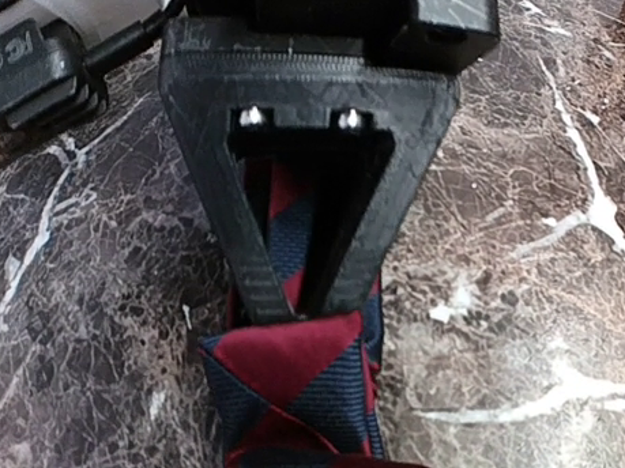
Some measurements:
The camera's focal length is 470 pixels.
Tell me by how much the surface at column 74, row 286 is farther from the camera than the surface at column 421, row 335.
2 cm
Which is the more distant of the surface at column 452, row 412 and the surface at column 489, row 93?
the surface at column 489, row 93
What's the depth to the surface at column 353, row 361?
11 cm
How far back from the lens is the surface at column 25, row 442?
12 cm
